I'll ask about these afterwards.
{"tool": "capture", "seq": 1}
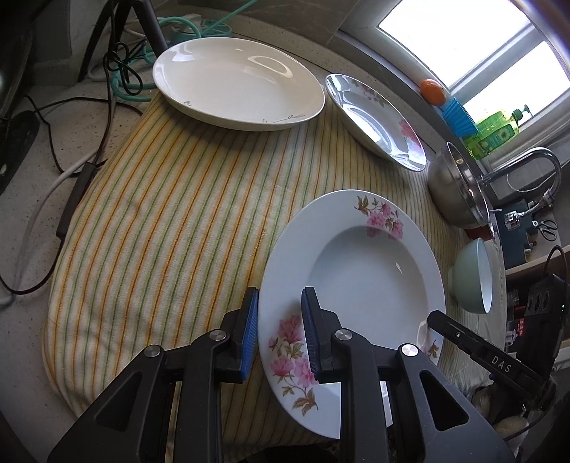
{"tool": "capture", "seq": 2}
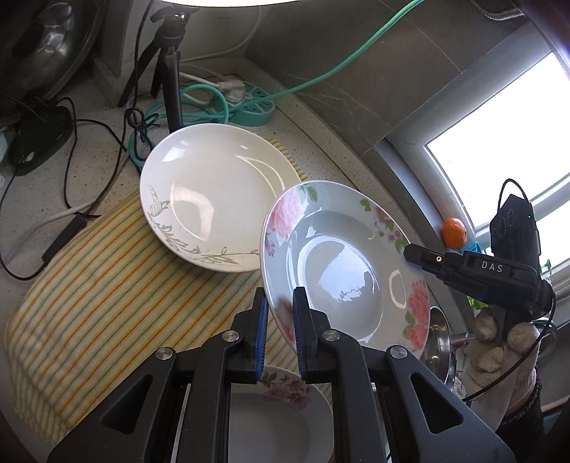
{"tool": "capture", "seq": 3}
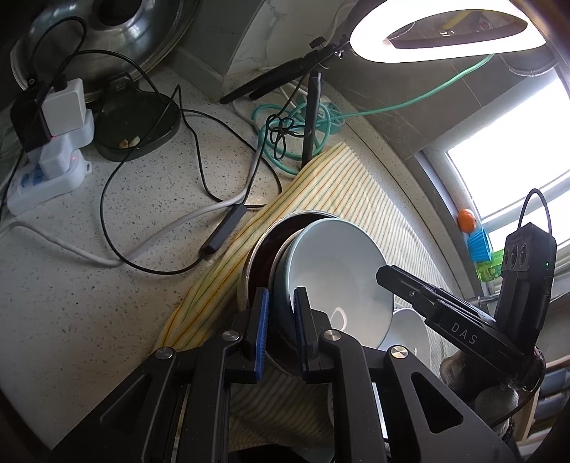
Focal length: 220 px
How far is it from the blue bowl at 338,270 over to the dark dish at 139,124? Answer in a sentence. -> I'd say 29.7 centimeters.
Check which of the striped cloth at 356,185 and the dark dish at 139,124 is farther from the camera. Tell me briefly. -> Looks like the striped cloth.
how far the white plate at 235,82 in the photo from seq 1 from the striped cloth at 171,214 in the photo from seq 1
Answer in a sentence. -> It's about 16.7 centimeters.
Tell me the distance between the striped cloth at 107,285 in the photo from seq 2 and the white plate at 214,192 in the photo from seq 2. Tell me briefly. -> Roughly 14.7 centimeters.
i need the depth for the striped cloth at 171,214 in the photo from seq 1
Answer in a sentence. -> I'd estimate 13.6 centimeters.
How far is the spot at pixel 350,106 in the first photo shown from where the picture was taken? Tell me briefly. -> Around 26.4 centimeters.
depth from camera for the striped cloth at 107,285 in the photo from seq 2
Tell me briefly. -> About 14.6 centimeters from the camera.
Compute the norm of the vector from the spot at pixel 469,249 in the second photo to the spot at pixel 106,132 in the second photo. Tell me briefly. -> Roughly 76.5 centimeters in a straight line.
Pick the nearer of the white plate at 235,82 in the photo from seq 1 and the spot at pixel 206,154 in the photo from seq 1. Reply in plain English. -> Should be the spot at pixel 206,154 in the photo from seq 1.
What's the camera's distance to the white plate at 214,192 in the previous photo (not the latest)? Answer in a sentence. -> It's 22.8 centimeters away.
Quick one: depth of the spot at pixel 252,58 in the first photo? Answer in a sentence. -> It's about 20.4 centimeters away.
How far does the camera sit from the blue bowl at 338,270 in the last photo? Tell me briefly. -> 18.1 centimeters or so.
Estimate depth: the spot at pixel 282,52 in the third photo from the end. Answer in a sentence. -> That's 20.8 centimeters.
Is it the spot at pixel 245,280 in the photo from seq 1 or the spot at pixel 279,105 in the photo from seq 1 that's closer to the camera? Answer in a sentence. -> The spot at pixel 245,280 in the photo from seq 1 sits closer.
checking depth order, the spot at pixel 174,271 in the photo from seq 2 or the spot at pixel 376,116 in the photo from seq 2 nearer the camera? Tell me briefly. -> the spot at pixel 174,271 in the photo from seq 2
